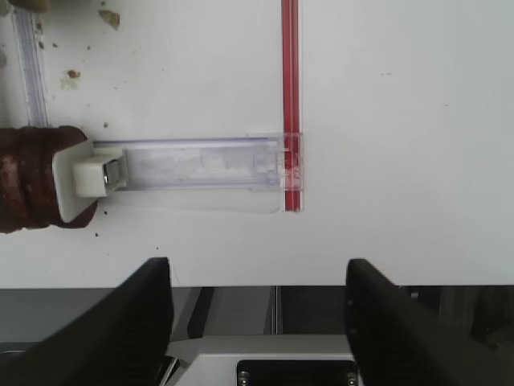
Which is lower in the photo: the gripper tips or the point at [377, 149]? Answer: The gripper tips.
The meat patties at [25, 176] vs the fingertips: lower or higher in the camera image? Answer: Higher.
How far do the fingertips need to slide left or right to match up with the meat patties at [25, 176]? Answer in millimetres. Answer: Left 123 millimetres.
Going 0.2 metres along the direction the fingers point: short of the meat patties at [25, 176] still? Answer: No.
